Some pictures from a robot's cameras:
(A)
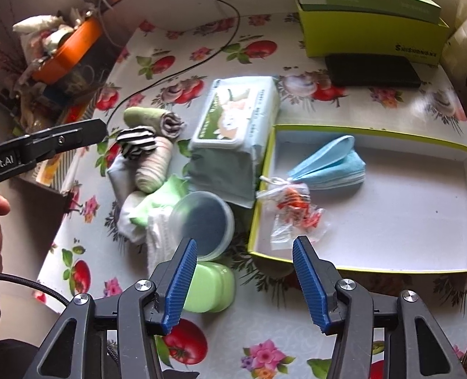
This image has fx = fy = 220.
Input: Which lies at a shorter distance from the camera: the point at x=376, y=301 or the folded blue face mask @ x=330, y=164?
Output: the point at x=376, y=301
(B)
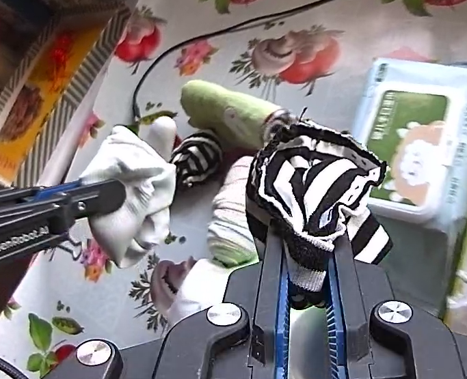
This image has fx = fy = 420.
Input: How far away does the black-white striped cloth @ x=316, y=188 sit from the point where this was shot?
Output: 12.2 centimetres
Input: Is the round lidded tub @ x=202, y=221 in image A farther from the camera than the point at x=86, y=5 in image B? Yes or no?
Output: no
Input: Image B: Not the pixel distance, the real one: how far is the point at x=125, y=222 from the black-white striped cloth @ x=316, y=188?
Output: 17.7 centimetres
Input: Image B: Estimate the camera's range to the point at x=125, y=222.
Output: 26.9 centimetres
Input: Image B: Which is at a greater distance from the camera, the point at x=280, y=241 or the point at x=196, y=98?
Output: the point at x=196, y=98
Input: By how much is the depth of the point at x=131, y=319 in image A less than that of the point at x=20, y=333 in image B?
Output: 38.2 centimetres
